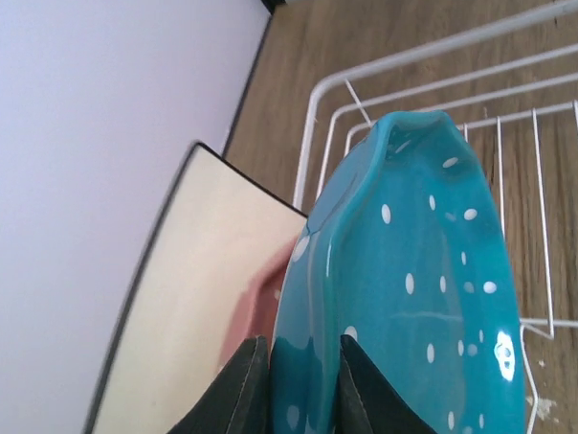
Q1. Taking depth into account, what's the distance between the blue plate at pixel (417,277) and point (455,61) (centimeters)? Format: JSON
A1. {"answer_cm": 37.8}

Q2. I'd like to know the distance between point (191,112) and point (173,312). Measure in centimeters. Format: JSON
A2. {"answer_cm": 46.9}

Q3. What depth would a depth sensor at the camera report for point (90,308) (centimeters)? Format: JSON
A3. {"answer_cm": 47.9}

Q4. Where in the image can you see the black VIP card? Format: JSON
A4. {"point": null}

